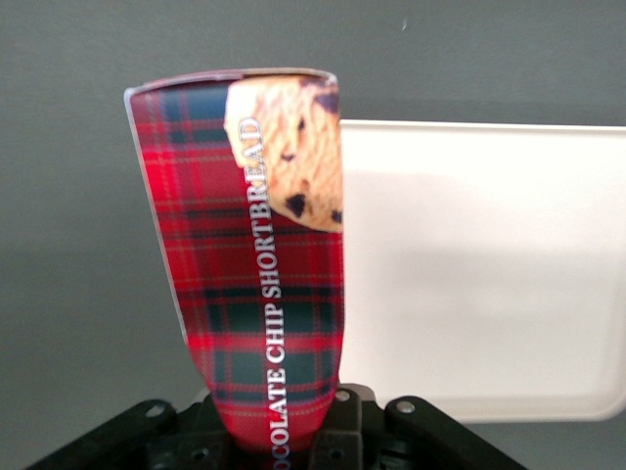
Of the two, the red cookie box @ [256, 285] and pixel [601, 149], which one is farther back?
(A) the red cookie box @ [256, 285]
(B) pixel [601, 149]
(B) pixel [601, 149]

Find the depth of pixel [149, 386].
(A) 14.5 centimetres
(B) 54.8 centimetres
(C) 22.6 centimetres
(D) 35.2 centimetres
(D) 35.2 centimetres

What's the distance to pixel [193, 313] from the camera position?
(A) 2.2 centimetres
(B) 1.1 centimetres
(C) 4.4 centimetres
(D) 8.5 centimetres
(D) 8.5 centimetres

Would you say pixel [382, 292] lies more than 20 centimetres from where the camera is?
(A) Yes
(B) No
(A) Yes

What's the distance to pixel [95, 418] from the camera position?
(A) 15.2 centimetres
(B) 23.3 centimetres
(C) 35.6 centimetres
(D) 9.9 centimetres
(C) 35.6 centimetres

